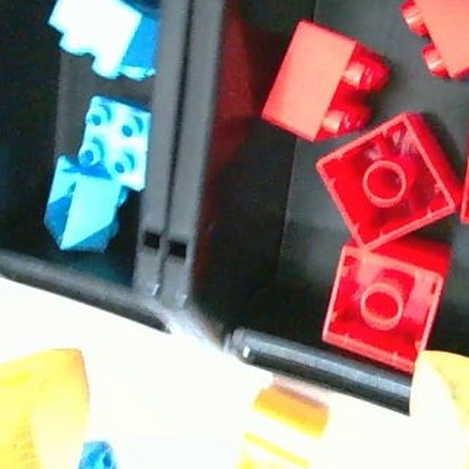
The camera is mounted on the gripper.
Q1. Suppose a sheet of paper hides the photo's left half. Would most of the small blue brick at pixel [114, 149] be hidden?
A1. yes

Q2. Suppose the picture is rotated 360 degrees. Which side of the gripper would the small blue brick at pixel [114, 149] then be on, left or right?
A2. left

